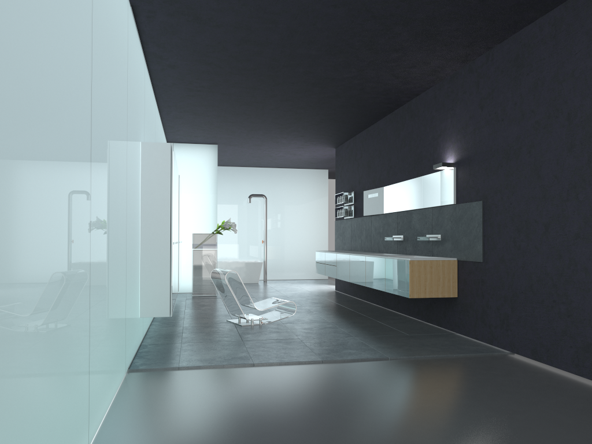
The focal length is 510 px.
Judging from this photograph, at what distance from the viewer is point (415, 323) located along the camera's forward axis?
826cm

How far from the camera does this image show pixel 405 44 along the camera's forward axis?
642 cm

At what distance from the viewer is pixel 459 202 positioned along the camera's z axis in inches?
288

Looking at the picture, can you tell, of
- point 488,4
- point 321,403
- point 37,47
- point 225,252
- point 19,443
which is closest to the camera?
point 19,443

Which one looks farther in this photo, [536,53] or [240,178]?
[240,178]

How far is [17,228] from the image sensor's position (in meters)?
1.93

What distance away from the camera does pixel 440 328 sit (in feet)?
25.5

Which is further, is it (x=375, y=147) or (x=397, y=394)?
(x=375, y=147)

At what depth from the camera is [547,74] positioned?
5516 millimetres

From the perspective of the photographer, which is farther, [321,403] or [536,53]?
[536,53]

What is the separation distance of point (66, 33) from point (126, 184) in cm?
258

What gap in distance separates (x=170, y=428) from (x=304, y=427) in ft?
3.16

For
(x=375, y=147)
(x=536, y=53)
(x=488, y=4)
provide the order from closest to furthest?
(x=488, y=4)
(x=536, y=53)
(x=375, y=147)

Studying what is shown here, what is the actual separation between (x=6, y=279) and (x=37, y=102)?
2.65 ft

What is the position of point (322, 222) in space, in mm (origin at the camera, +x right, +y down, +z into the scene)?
(901, -373, 17551)

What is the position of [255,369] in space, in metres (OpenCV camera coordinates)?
(-0.43, 1.43, 5.36)

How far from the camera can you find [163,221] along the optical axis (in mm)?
6507

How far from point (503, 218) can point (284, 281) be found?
36.1 ft

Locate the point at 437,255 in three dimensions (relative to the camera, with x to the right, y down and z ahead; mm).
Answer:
(2187, 341, 7931)

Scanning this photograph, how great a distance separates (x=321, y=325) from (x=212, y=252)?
4.95 m

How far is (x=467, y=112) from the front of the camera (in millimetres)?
7102

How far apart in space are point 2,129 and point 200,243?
10505 millimetres

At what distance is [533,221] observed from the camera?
5.73m
